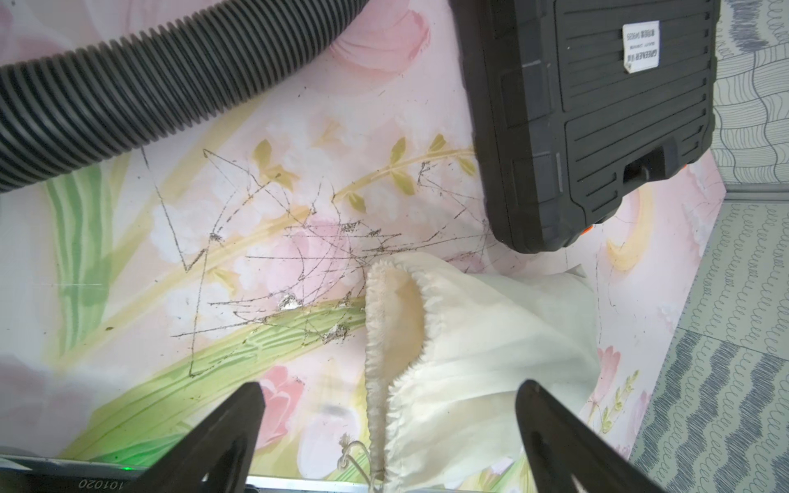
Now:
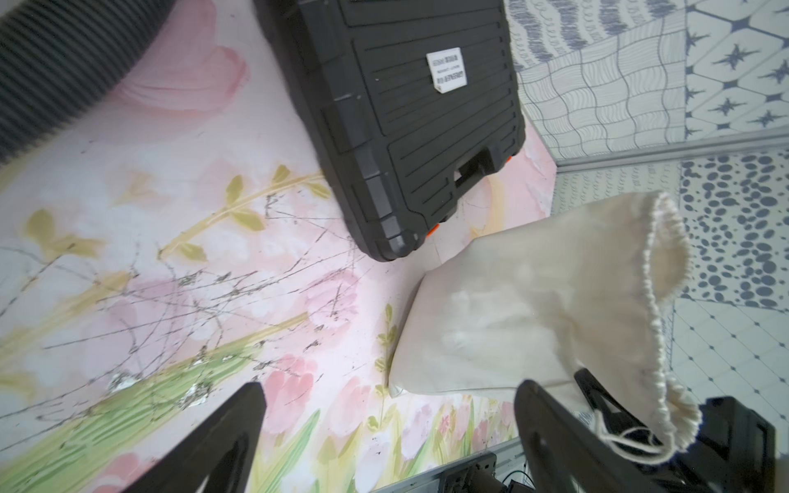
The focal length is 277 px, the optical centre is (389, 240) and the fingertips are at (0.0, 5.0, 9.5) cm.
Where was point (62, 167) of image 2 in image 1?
[284, 106]
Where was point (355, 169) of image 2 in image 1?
[524, 144]
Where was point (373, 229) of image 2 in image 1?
[526, 213]
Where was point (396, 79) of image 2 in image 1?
[587, 50]
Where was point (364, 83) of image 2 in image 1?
[556, 50]
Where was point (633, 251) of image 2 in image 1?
out of view
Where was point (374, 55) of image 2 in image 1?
[572, 20]
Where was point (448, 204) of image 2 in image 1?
[611, 203]
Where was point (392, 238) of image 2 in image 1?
[546, 227]
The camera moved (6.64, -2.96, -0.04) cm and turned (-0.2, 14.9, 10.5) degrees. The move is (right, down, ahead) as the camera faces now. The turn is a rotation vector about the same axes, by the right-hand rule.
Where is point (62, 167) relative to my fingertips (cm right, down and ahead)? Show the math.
Same point in image 1: (284, 106)
Lens distortion: small
Corrected for the turn = (284, 106) rotated by (0.2, -14.9, -10.5) degrees = (162, 115)
Shift in x = 162 - 62 = 100 px
Pixels from centre = 162 - 389 = -227 px
Depth = (focal length · move right - pixels from centre · move ahead) / shift = (277 · 6.64 - (-227) · (-0.04)) / 100 = (1839.28 - 9.08) / 100 = 1830.2 / 100 = 18.3 cm
Right of the camera ≈ -21.7 cm
Down from the camera ≈ -4.5 cm
From the fingertips = (right, down, depth) - fingertips = (-21.7, -4.5, 18.3) - (0.0, 5.0, 9.5) = (-21.7, -9.5, 8.8) cm
Between the fingers? no
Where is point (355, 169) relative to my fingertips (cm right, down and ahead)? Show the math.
Same point in image 1: (524, 144)
Lens distortion: small
Corrected for the turn = (524, 144) rotated by (0.2, -14.9, -10.5) degrees = (426, 135)
Shift in x = 426 - 355 = 71 px
Pixels from centre = 426 - 389 = 37 px
Depth = (focal length · move right - pixels from centre · move ahead) / shift = (277 · 6.64 - 37 · (-0.04)) / 71 = (1839.28 - (-1.48)) / 71 = 1840.76 / 71 = 25.9 cm
Right of the camera ≈ -3.2 cm
Down from the camera ≈ -6.2 cm
From the fingertips = (right, down, depth) - fingertips = (-3.2, -6.2, 25.9) - (0.0, 5.0, 9.5) = (-3.2, -11.2, 16.4) cm
Between the fingers? no
